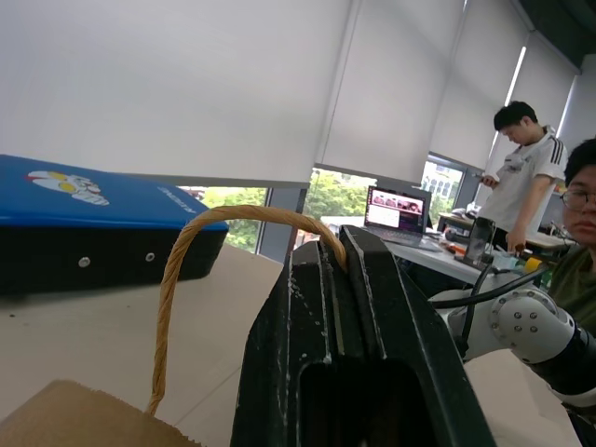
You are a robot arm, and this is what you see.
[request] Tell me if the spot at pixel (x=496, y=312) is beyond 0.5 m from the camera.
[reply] No
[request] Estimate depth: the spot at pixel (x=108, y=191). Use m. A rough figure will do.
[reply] 0.49 m
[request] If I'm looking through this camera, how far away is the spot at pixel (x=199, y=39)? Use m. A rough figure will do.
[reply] 0.92 m
